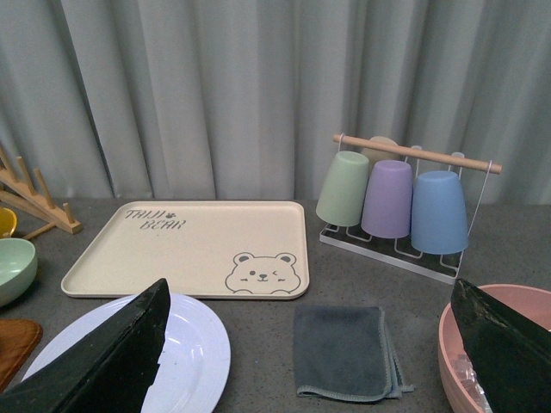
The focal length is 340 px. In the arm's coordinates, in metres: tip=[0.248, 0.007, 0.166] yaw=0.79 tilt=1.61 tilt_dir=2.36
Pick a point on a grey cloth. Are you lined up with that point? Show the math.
Grey cloth: pixel (343, 353)
Where the gripper would land if lowered straight down: below the picture
Offset right in the picture ≈ 0.065 m
Offset up in the picture ≈ 0.204 m
Picture right, in the arm's axes = (cos(yaw), sin(yaw)) = (cos(0.79), sin(0.79)) = (0.704, 0.710)
Picture up, in the arm's axes = (-sin(yaw), cos(yaw)) = (-0.710, 0.704)
Move = offset right · picture right + offset up · picture up = 0.065 · (0.704, 0.710) + 0.204 · (-0.710, 0.704) = (-0.099, 0.190) m
New position = tip + move = (0.248, 0.007) + (-0.099, 0.190) = (0.149, 0.197) m
Distance to move = √((-0.099)² + 0.190²) = 0.214 m
Lined up (within 0.02 m)? 0.214 ≥ 0.02, so no
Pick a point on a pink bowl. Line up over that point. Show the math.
Pink bowl: pixel (527, 303)
Where the gripper would land if lowered straight down: below the picture
Offset right in the picture ≈ 0.268 m
Offset up in the picture ≈ 0.209 m
Picture right, in the arm's axes = (cos(yaw), sin(yaw)) = (cos(0.79), sin(0.79)) = (0.704, 0.710)
Picture up, in the arm's axes = (-sin(yaw), cos(yaw)) = (-0.710, 0.704)
Move = offset right · picture right + offset up · picture up = 0.268 · (0.704, 0.710) + 0.209 · (-0.710, 0.704) = (0.040, 0.337) m
New position = tip + move = (0.248, 0.007) + (0.040, 0.337) = (0.288, 0.344) m
Distance to move = √(0.040² + 0.337²) = 0.339 m
Lined up to begin with (within 0.02 m)? 0.339 ≥ 0.02, so no
